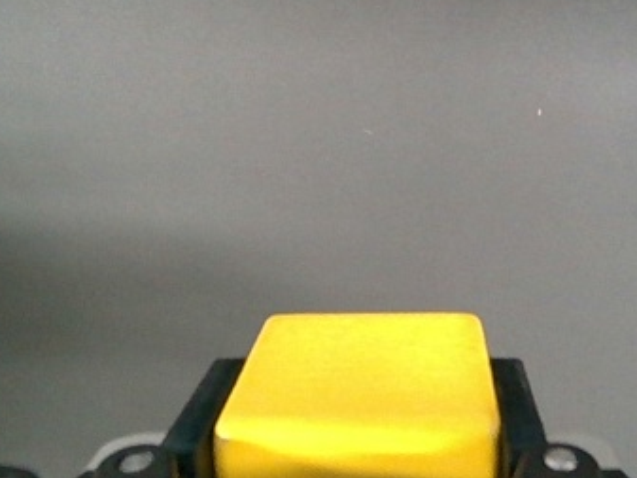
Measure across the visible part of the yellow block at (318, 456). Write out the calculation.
Real size ~ 4.8 cm
Opposite edges: (216, 456), (496, 456)
Apparent size = 496 - 216 = 280 px
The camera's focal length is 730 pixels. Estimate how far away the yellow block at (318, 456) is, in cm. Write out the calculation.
Distance from the camera = focal length * real size / apparent size = 730 * 4.8 / 280 = 12.5 cm
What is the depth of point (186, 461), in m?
0.123
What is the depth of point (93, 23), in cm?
55.5
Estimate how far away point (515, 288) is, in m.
0.552
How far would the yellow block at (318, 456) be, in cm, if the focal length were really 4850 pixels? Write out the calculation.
Distance from the camera = focal length * real size / apparent size = 4850 * 4.8 / 280 = 83.1 cm
